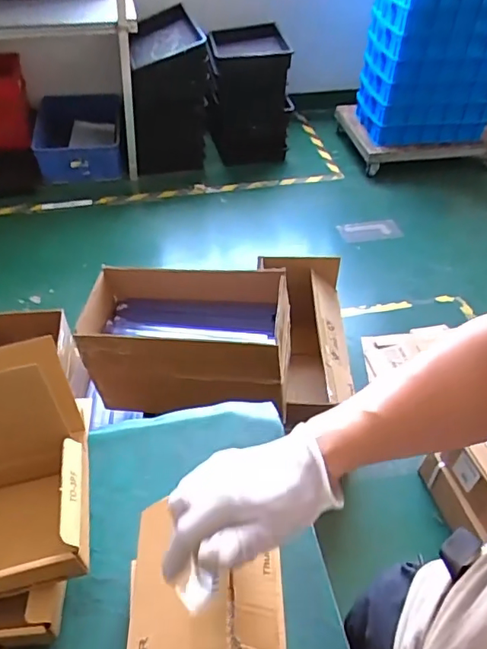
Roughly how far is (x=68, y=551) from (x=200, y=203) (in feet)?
7.573

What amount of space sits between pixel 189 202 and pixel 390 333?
49.80 inches

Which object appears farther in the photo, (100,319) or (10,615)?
(100,319)

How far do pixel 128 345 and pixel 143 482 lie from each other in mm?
424

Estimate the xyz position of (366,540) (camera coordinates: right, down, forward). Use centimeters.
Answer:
(34.1, 60.0, 145.9)

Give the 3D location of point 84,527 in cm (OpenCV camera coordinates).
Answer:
(-18.9, 24.0, 61.5)

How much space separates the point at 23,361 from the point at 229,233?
211.0cm

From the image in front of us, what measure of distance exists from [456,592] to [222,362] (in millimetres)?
780

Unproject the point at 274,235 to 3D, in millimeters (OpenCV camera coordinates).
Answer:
(165, -478, 2805)

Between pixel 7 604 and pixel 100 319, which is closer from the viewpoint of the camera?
pixel 7 604

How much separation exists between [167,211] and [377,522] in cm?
178.1

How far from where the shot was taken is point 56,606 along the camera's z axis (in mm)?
607

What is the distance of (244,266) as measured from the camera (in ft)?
9.449

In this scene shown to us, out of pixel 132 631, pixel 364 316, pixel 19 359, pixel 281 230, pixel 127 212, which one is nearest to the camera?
pixel 132 631

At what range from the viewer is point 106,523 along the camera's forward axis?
0.748 metres

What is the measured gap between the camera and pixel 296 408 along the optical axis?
136.4 cm

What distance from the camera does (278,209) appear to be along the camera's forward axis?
2827 mm

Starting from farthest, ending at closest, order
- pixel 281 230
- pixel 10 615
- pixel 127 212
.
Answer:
pixel 281 230, pixel 127 212, pixel 10 615

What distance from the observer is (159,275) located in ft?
4.384

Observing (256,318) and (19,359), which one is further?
(256,318)

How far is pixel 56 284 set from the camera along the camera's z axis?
7.181 feet

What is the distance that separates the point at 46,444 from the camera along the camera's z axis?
2.341 ft

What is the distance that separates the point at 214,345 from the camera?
45.37 inches
